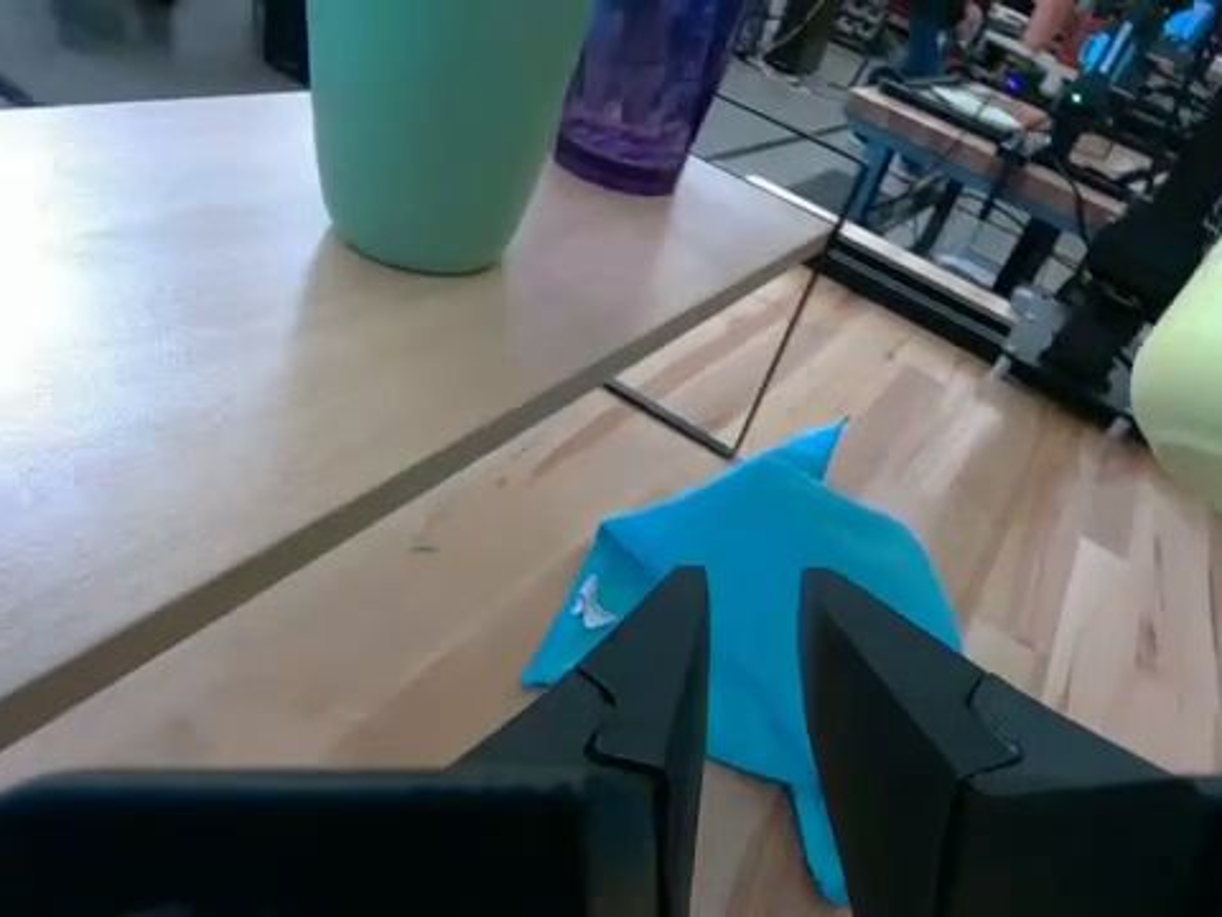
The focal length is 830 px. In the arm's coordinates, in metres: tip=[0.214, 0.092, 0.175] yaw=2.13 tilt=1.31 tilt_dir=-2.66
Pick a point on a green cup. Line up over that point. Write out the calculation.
Green cup: at (439, 72)
Going straight down, the gripper lands at: (665, 810)
Offset right in the image ≈ -0.080 m
Offset up in the image ≈ 0.135 m
Image right, in the arm's axes = (cos(yaw), sin(yaw)) = (cos(2.13), sin(2.13)) = (-0.531, 0.848)
Image up, in the arm's axes = (-sin(yaw), cos(yaw)) = (-0.848, -0.531)
Move = offset right × image right + offset up × image up = -0.080 × (-0.531, 0.848) + 0.135 × (-0.848, -0.531) = (-0.072, -0.140) m
Goal = tip + move = (0.214, 0.092) + (-0.072, -0.140) = (0.142, -0.048) m
Length of the move = √((-0.072)² + (-0.140)²) = 0.157 m
Already lined up (within 0.02 m)? 0.157 ≥ 0.02, so no
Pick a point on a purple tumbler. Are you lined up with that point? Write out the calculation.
Purple tumbler: at (653, 62)
Going straight down, the gripper lands at: (665, 810)
Offset right in the image ≈ -0.030 m
Offset up in the image ≈ 0.270 m
Image right, in the arm's axes = (cos(yaw), sin(yaw)) = (cos(2.13), sin(2.13)) = (-0.531, 0.848)
Image up, in the arm's axes = (-sin(yaw), cos(yaw)) = (-0.848, -0.531)
Move = offset right × image right + offset up × image up = -0.030 × (-0.531, 0.848) + 0.270 × (-0.848, -0.531) = (-0.213, -0.169) m
Goal = tip + move = (0.214, 0.092) + (-0.213, -0.169) = (0.001, -0.077) m
Length of the move = √((-0.213)² + (-0.169)²) = 0.272 m
Lined up (within 0.02 m)? 0.272 ≥ 0.02, so no
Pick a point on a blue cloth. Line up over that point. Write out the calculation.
Blue cloth: at (762, 526)
Going straight down, the gripper lands at: (665, 810)
Offset right in the image ≈ 0.065 m
Offset up in the image ≈ 0.204 m
Image right, in the arm's axes = (cos(yaw), sin(yaw)) = (cos(2.13), sin(2.13)) = (-0.531, 0.848)
Image up, in the arm's axes = (-sin(yaw), cos(yaw)) = (-0.848, -0.531)
Move = offset right × image right + offset up × image up = 0.065 × (-0.531, 0.848) + 0.204 × (-0.848, -0.531) = (-0.208, -0.053) m
Goal = tip + move = (0.214, 0.092) + (-0.208, -0.053) = (0.006, 0.039) m
Length of the move = √((-0.208)² + (-0.053)²) = 0.215 m
Already lined up (within 0.02 m)? 0.215 ≥ 0.02, so no
